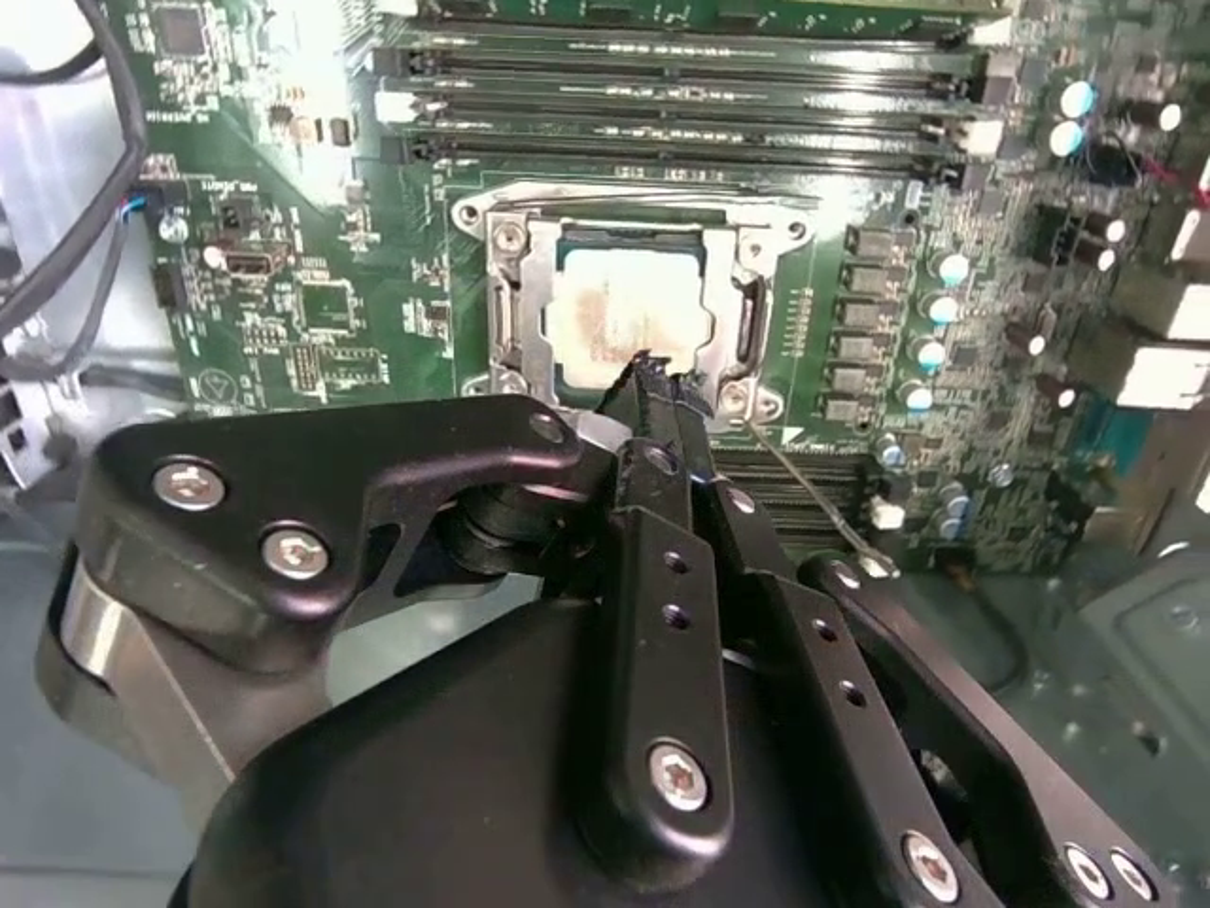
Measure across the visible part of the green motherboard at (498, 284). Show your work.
Actual span: about 28.4 cm
Edges: (155, 284), (1114, 284)
Apparent span = 1114 - 155 = 959 px
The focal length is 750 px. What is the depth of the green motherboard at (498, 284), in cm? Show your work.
Distance from the camera = focal length * actual span / apparent span = 750 * 28.4 / 959 = 22.2 cm
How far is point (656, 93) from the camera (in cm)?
19.7
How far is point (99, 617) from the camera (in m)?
0.069
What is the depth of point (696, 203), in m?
0.210
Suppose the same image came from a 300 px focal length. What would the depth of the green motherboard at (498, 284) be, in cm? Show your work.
Distance from the camera = focal length * actual span / apparent span = 300 * 28.4 / 959 = 8.9 cm
